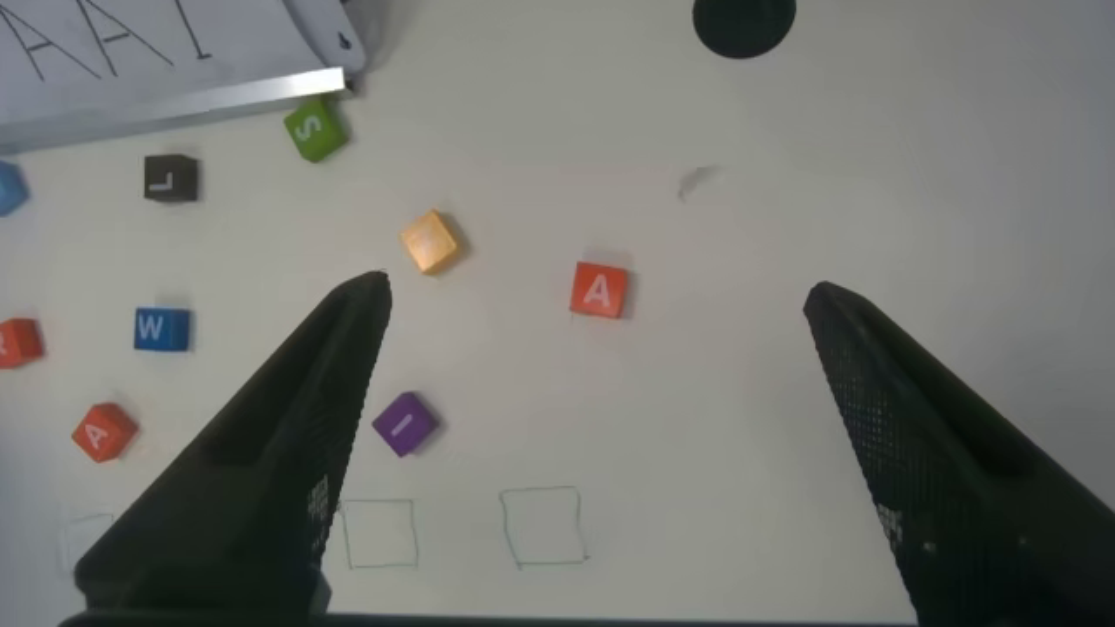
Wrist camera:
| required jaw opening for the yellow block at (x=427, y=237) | 2.7 cm |
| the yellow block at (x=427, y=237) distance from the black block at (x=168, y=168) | 19.6 cm |
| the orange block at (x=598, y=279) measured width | 3.1 cm |
